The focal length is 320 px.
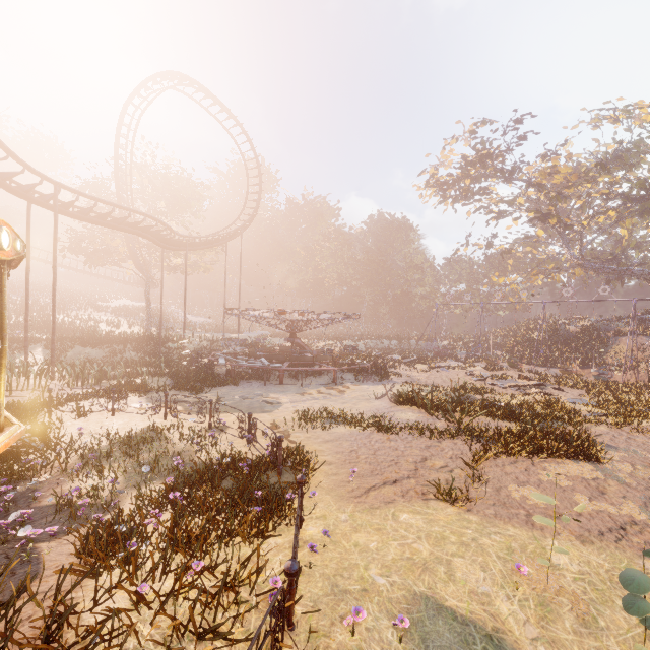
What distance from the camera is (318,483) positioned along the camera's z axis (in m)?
7.02

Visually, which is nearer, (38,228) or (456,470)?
(456,470)

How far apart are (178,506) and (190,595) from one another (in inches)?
82.6

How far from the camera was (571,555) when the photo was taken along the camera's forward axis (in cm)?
534

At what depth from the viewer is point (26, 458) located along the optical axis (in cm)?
846

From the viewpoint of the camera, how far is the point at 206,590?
370cm

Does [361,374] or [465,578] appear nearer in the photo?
[465,578]

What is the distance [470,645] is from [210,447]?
7.24 metres

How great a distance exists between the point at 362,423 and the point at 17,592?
928cm

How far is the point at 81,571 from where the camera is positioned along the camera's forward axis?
4.11 m

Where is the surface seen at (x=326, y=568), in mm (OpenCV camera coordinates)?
(22, 3488, 4660)

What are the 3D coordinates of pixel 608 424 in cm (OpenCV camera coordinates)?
(1097, 383, 1256)

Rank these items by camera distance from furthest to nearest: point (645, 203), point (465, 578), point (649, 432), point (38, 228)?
1. point (38, 228)
2. point (645, 203)
3. point (649, 432)
4. point (465, 578)

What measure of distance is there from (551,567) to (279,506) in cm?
456

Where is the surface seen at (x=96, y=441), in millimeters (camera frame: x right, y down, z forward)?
(-6468, 3299, 9219)

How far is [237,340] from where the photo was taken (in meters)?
26.2

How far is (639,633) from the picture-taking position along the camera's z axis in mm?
4211

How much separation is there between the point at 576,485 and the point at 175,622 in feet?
28.3

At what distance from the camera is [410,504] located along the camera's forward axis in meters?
6.55

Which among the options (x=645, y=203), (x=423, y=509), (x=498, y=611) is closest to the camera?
(x=498, y=611)

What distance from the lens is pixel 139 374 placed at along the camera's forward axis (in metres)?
18.6

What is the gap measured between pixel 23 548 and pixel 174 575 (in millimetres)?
3112

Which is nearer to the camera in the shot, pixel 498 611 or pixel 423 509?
pixel 498 611
